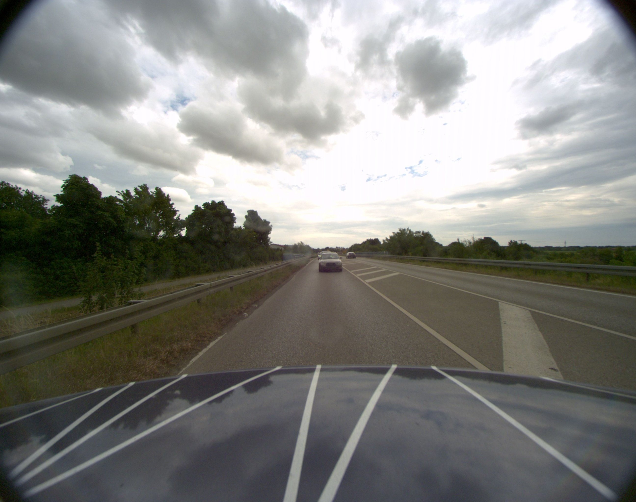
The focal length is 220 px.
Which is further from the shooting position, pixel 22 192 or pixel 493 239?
pixel 493 239

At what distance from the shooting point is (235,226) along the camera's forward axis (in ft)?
90.9

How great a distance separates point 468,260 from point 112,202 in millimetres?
25940

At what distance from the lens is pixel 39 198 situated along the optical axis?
2221 cm

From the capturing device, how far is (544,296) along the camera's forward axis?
23.2 ft

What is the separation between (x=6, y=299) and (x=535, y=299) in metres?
21.8

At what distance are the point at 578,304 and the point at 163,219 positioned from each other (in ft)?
81.9

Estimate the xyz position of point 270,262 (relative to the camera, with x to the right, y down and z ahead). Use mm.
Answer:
(-6735, 1235, 31014)

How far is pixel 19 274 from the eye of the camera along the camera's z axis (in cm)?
1156

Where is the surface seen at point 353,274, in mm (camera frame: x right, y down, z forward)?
(2258, 1417, 14871)

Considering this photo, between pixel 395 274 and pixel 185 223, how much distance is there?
61.9 ft

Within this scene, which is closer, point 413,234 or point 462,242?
point 462,242

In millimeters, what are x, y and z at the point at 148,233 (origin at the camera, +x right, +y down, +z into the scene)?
(-13905, -1622, 18154)

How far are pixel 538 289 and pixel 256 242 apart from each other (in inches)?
1067

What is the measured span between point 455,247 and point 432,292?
1330cm

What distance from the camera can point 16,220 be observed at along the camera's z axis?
12.9m

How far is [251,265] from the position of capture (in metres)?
26.6

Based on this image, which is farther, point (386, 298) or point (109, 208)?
point (109, 208)

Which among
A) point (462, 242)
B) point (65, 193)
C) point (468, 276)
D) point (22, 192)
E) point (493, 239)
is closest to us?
point (468, 276)

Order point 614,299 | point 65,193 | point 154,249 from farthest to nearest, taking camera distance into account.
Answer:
1. point 154,249
2. point 65,193
3. point 614,299

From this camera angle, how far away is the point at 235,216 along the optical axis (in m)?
23.3

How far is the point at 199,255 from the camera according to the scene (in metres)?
21.0

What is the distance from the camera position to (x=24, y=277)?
10776 mm
